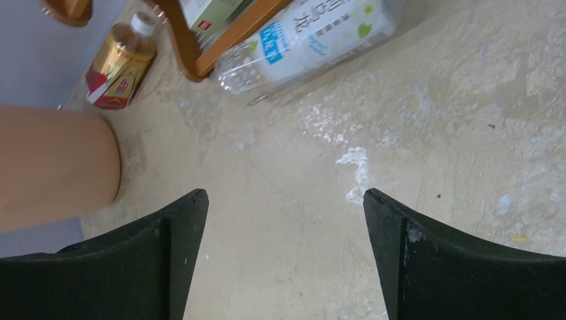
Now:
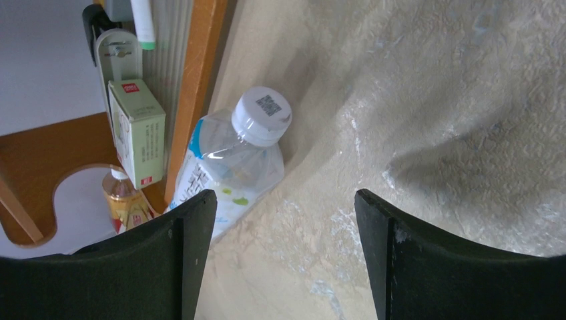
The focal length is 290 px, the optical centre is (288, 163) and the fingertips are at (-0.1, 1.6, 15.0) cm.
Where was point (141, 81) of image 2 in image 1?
out of view
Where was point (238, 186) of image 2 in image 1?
[381, 6]
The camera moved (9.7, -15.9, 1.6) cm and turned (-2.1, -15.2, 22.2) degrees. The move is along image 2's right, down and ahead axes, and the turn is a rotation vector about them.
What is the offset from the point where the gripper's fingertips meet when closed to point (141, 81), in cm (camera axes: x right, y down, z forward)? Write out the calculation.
In image 1: out of view, so can't triangulate
Depth by eye ≈ 28.1 cm
Right of the camera ≈ -14.5 cm
Down from the camera ≈ -8.1 cm
Offset = (right, down, depth) - fingertips = (-14.5, -8.1, 28.1) - (-0.1, 1.6, 15.0) = (-14.4, -9.7, 13.1) cm
Between the fingers? no
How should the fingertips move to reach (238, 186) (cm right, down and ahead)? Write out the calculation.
In image 1: (381, 6)
Lens distortion: small
Corrected for the turn = (381, 6) rotated by (2.1, 15.2, -22.2) degrees = (396, -67)
Shift in y = -67 - 186 = -253 px
Pixels from centre = -67 - 163 = -230 px
Depth = (focal length × move down - pixels from centre × move ahead) / shift = (290 × (-15.9) - (-230) × 1.6) / (-253) = (-4611 - (-368)) / (-253) = -4243 / (-253) = 16.8 cm
Right of the camera = (x - centre x) × depth / focal length = (238 - 288) × 16.8 / 290 = -2.9 cm
Down from the camera = (y - centre y) × depth / focal length = (186 - 163) × 16.8 / 290 = 1.3 cm
Offset = (right, down, depth) - fingertips = (-2.9, 1.3, 16.8) - (-0.1, 1.6, 15.0) = (-2.8, -0.3, 1.8) cm
Between the fingers? maybe
